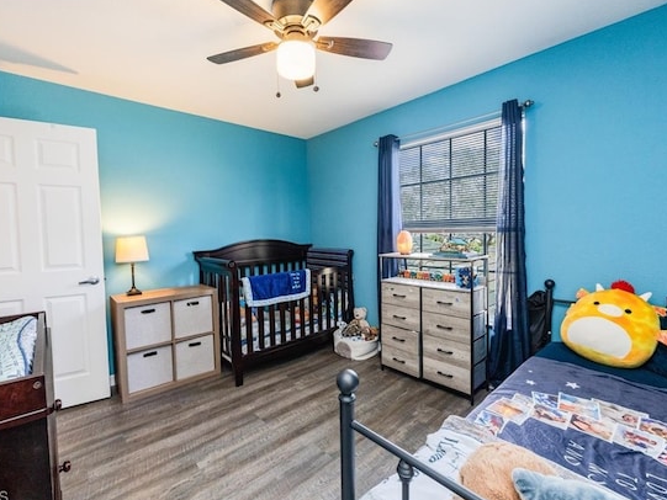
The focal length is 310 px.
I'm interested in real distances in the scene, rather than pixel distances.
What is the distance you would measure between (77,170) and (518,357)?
364 cm

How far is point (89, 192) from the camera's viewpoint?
7.71ft

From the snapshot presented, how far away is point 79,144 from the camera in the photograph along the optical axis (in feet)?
7.55

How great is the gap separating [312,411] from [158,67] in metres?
2.79

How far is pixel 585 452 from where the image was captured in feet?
3.78

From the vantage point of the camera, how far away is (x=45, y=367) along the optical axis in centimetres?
113

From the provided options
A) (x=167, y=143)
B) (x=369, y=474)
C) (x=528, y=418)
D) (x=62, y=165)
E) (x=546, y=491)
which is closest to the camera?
(x=546, y=491)

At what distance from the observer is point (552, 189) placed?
230 centimetres

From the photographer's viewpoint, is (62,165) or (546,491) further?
(62,165)

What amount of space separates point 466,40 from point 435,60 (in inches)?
10.9

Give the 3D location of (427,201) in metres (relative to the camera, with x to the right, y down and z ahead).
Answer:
(0.90, -0.48, 3.09)

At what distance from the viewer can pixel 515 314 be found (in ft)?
7.90

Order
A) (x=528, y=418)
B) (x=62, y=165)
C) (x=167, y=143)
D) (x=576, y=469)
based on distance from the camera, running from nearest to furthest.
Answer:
1. (x=576, y=469)
2. (x=528, y=418)
3. (x=62, y=165)
4. (x=167, y=143)

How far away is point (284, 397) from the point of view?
2.47 meters

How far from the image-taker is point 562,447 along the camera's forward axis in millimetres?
1178

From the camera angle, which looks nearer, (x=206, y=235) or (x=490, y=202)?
(x=490, y=202)

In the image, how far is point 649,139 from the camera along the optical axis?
1.94 metres

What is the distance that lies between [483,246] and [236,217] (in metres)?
2.58

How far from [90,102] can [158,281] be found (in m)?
1.67

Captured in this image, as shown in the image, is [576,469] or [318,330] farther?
[318,330]

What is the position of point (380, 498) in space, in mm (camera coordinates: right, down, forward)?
(140, 761, 964)

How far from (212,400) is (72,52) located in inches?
106

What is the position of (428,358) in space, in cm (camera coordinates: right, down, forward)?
(78, 91, 263)
